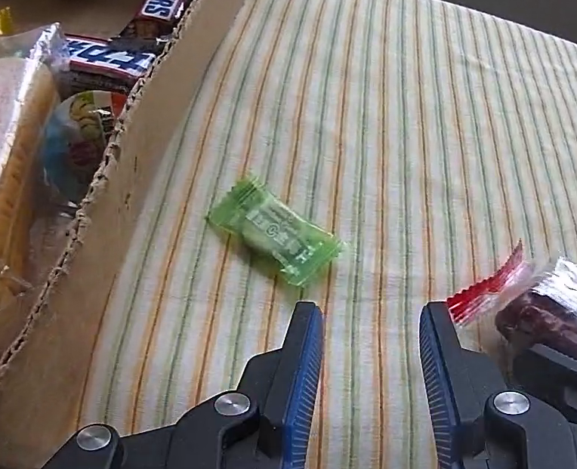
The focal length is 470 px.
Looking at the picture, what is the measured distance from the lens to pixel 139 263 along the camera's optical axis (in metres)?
0.155

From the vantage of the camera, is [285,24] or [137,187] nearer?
[137,187]

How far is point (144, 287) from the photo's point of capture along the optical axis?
0.151 metres

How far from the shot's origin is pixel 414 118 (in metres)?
0.205

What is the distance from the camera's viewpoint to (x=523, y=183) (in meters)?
0.193

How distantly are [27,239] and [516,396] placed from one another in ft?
0.463

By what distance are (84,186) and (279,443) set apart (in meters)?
0.113

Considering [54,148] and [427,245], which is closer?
[54,148]

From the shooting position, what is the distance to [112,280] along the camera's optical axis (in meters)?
0.143

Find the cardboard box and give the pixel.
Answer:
(152, 118)

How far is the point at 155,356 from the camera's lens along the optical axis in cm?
13.8

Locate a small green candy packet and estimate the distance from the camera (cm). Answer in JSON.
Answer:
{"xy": [274, 238], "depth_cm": 16.1}

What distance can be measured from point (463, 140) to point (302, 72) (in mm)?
83

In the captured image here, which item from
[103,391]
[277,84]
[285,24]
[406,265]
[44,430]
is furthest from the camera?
[285,24]

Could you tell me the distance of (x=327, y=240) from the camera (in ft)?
0.537

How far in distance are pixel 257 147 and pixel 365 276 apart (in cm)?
6.8

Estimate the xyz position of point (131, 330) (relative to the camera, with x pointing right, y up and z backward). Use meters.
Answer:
(-0.051, -0.031, -0.142)

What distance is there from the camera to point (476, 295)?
16.2cm

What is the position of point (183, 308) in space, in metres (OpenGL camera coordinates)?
(-0.035, -0.024, -0.148)
